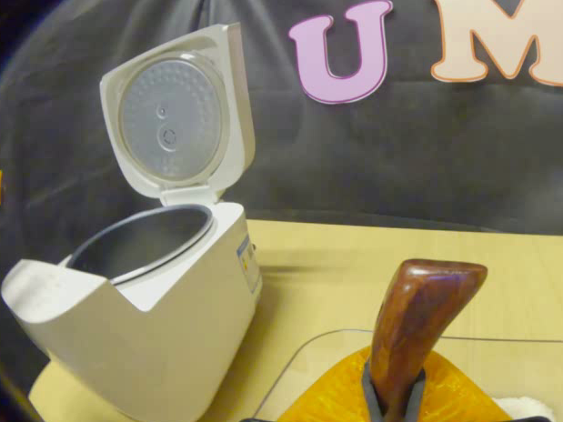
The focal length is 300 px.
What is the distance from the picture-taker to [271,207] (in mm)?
842

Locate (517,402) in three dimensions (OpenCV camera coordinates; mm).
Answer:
(169, 180, 126)

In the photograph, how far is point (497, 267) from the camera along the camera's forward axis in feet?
1.11

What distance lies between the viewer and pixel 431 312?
0.07 meters

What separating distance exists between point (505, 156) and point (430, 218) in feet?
0.78

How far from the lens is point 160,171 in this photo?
0.39 metres

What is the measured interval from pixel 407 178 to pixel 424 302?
59.9 cm

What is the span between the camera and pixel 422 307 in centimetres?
7.1

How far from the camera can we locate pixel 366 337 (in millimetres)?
292

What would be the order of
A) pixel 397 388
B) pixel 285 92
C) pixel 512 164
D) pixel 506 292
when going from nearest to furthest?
pixel 397 388 → pixel 506 292 → pixel 512 164 → pixel 285 92

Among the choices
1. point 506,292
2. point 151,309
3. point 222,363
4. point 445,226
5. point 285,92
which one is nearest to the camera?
point 151,309

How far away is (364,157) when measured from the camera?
0.65 metres

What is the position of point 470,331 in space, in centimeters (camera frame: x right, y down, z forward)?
(20.0, 15.5, 24.7)

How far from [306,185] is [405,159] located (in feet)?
0.88

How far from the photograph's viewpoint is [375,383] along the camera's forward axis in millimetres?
87

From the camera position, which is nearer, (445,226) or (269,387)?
(269,387)

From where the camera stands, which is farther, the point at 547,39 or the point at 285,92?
the point at 285,92

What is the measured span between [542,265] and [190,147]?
54.6 centimetres

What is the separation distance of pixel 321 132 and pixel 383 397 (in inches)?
26.81

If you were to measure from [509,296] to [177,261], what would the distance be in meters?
0.39

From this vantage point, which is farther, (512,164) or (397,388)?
(512,164)

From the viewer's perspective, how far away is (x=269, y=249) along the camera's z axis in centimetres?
57.9

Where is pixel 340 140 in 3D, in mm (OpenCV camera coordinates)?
(132, -192, 672)
